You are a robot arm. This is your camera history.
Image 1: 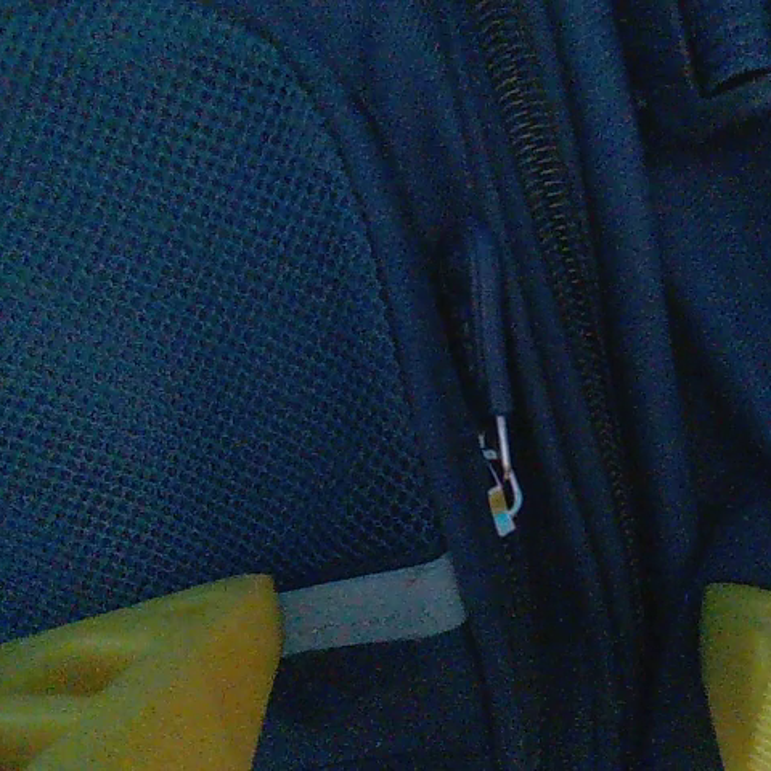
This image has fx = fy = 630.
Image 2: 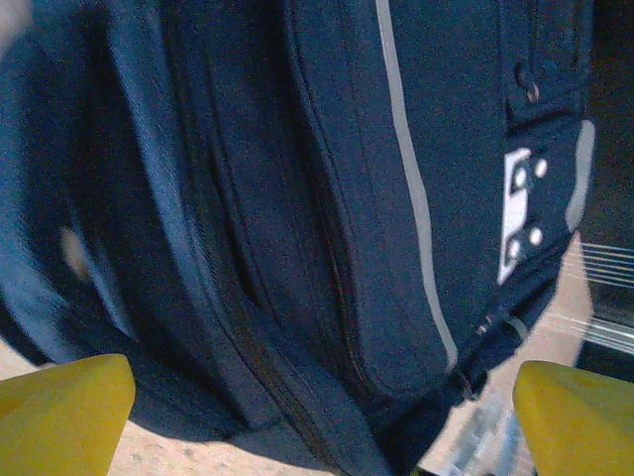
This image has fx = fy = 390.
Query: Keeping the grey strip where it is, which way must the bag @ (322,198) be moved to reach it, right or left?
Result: Right
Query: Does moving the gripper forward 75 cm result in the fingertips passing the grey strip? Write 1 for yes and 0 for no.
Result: 1
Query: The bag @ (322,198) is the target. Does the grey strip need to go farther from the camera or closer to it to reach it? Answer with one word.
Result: Closer
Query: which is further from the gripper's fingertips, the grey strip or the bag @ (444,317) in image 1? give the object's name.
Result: The bag
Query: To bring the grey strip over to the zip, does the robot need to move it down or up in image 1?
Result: Up
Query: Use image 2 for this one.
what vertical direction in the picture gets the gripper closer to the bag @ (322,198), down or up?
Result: Up
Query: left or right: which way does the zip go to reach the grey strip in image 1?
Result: Left
